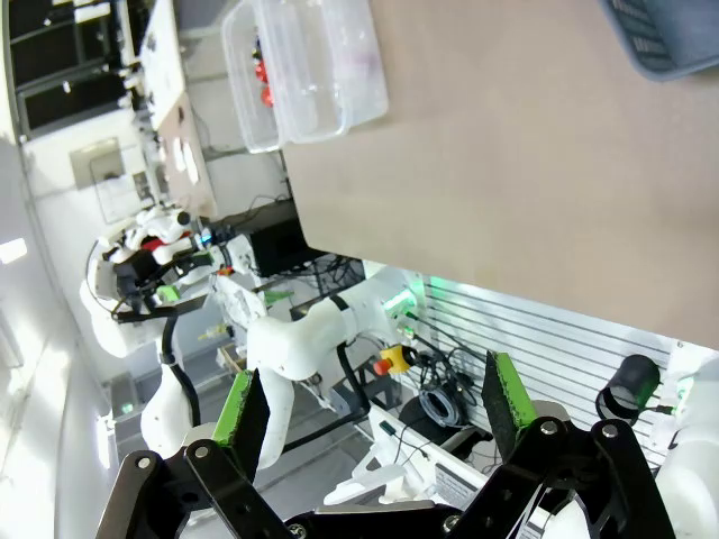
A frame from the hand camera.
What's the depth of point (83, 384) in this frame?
3835 mm.

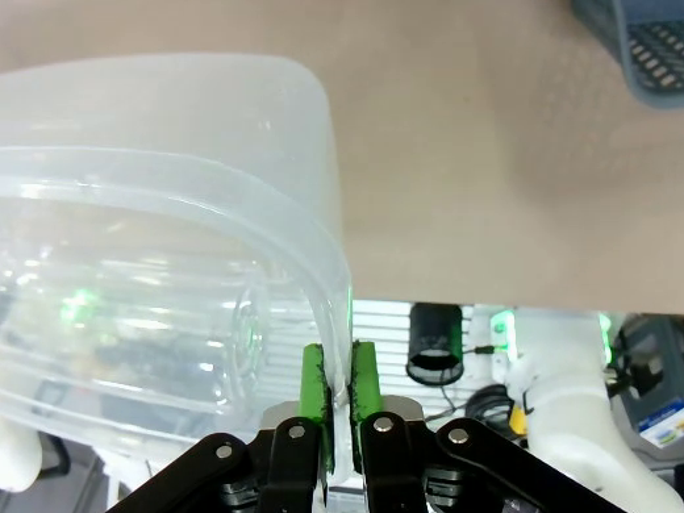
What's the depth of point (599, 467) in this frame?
417 mm.

